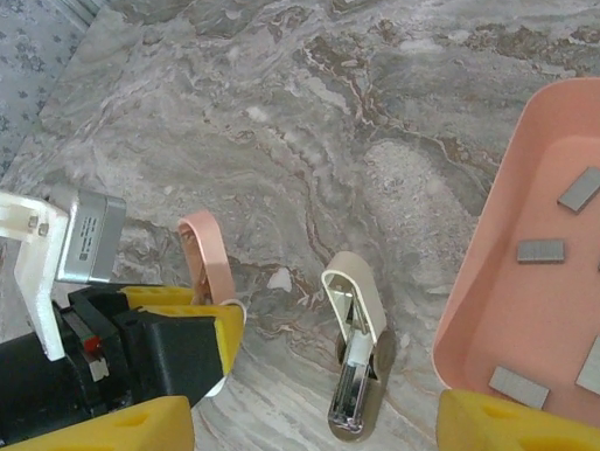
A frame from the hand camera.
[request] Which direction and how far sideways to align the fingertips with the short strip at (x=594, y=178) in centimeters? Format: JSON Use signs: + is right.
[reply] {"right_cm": 16.0}
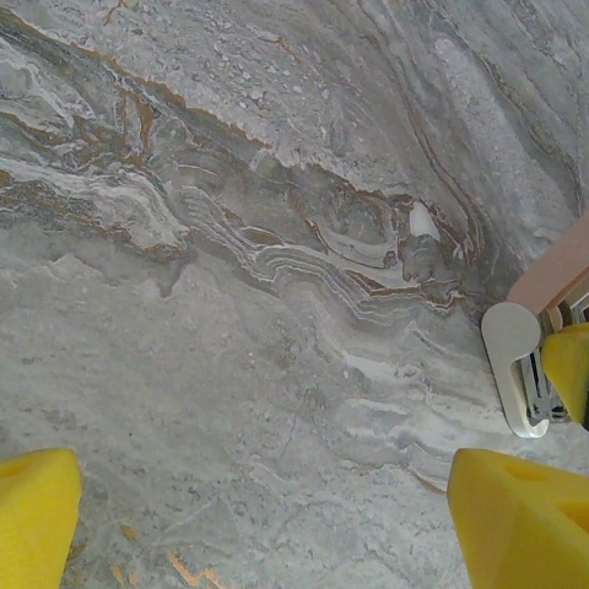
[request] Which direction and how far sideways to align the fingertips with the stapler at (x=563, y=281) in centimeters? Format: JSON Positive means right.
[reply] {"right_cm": 12.6}
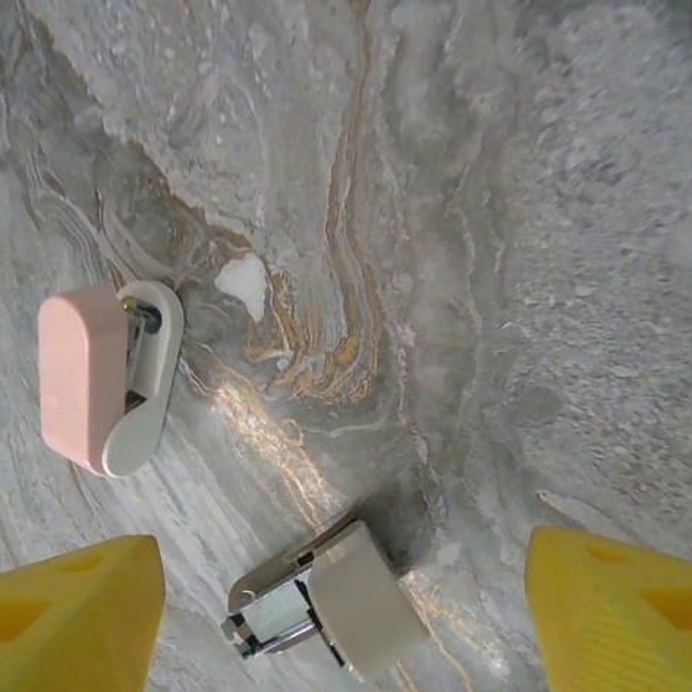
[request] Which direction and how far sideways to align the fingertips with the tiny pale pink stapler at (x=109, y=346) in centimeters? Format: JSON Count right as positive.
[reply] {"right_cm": -6.9}
